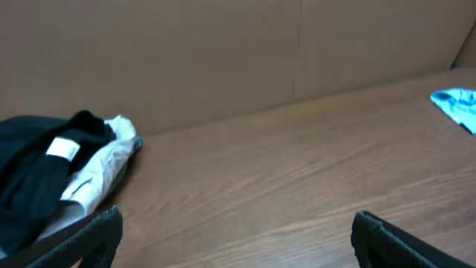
(1) If you want to line up with the black cloth at (35,172), is it a left or a right move?
Solution: Left
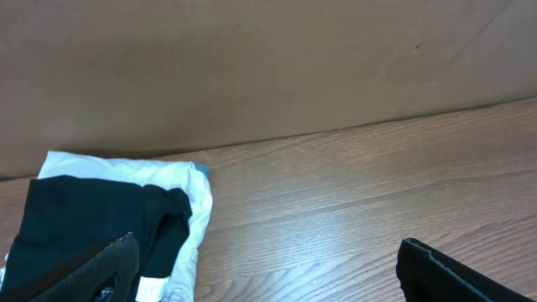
(2) If you want to line up with the black cloth at (82,212), is it a left or a right move?
Solution: Left
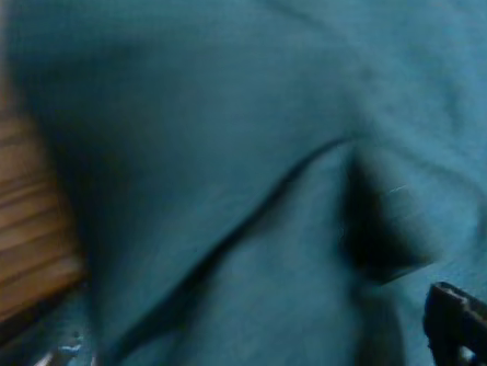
(3) If you want to line up with the black cloth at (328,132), is it a left or a right move?
Solution: Right
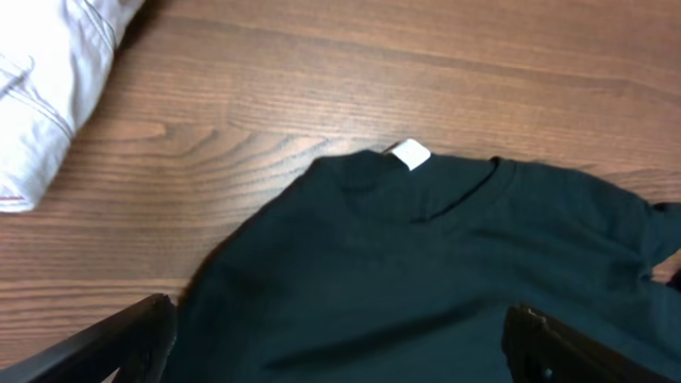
(4) If you want to line up with the black cloth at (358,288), is it a left or a right move?
Solution: Right
